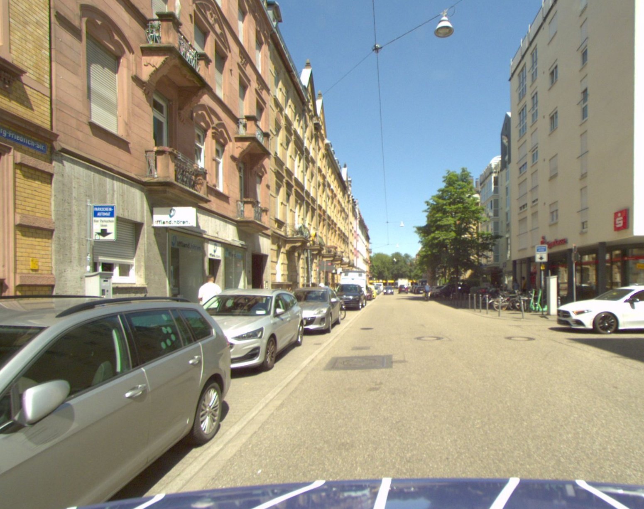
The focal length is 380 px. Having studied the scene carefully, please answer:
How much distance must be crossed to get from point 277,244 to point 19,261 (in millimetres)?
15441

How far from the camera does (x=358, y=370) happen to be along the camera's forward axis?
23.3 feet

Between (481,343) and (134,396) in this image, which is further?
(481,343)

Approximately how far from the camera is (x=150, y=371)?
10.8 ft

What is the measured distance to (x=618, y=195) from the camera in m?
14.4

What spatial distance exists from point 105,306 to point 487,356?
870cm

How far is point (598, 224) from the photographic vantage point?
1581 cm

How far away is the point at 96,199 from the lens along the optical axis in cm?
953

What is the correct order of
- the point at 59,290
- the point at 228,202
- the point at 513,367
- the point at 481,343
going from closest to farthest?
1. the point at 513,367
2. the point at 59,290
3. the point at 481,343
4. the point at 228,202

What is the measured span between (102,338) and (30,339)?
1.63ft

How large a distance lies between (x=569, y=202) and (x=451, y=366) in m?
17.0

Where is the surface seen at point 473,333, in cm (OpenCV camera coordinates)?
(481, 249, 1116)

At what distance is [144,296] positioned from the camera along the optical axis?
430 inches

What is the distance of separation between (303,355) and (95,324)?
20.8ft

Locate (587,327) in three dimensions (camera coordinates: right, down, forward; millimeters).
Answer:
(7590, 2028, 9506)

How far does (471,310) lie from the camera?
2133 cm

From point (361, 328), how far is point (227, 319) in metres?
7.14

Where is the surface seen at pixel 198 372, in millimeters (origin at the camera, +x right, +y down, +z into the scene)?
(-1196, 1198, 3969)

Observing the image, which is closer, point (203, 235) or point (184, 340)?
point (184, 340)

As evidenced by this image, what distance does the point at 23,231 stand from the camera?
783 centimetres

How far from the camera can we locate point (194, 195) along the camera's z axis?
1232cm

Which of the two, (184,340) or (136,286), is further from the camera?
(136,286)

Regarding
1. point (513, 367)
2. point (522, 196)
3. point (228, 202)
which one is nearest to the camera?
point (513, 367)
